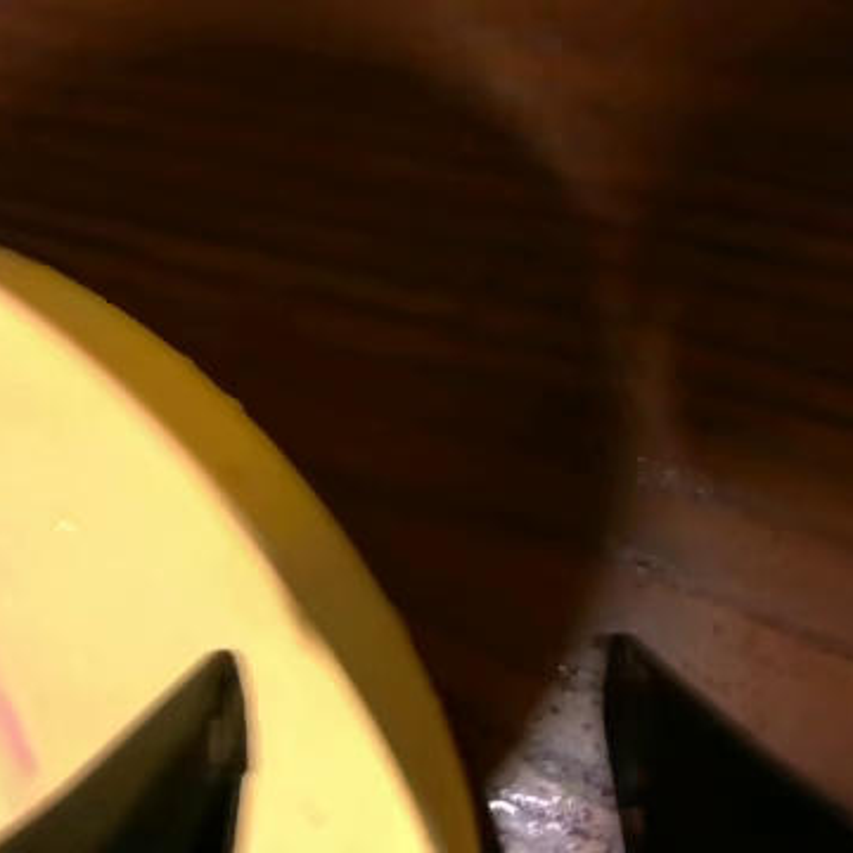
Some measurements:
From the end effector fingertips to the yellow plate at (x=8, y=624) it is 4.3 inches.
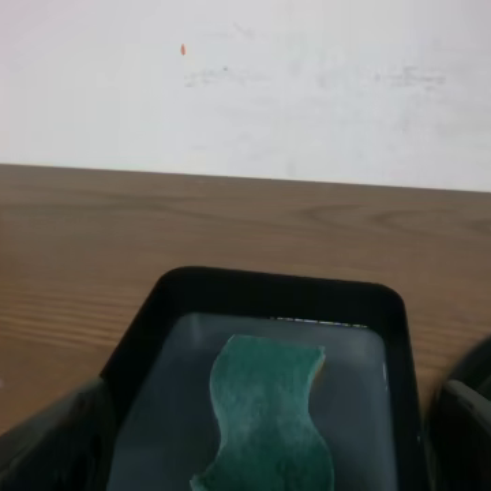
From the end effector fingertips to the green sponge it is 6.0 inches.
